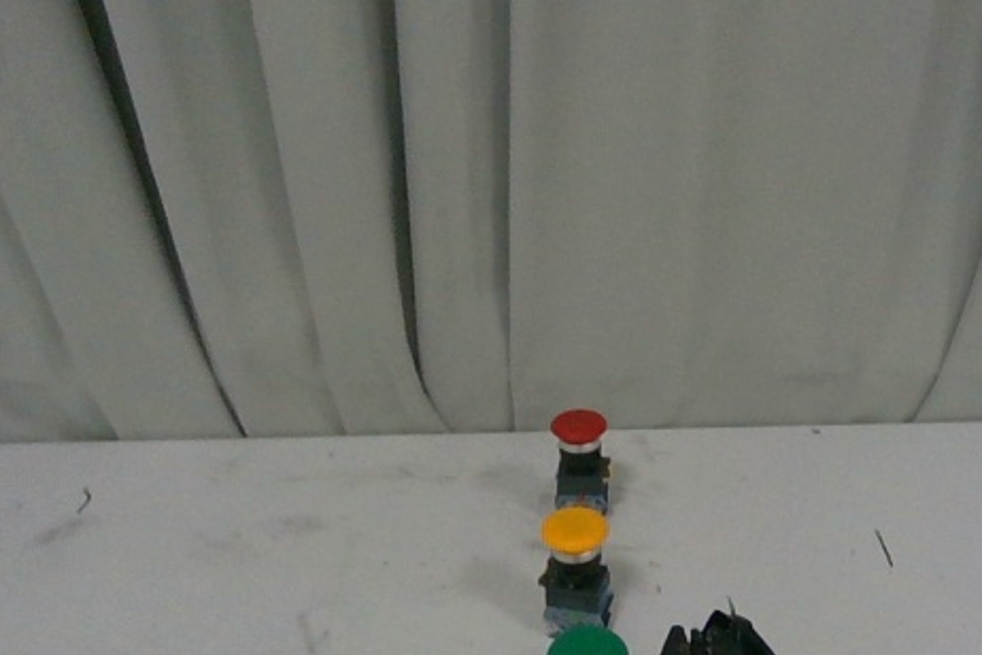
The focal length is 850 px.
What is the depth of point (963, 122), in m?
0.55
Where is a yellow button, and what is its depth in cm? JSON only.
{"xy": [577, 528], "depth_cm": 47.8}
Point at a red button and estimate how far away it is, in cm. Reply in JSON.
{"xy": [577, 426], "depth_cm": 57.4}
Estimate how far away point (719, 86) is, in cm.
53.6
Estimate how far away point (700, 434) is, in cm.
70.6
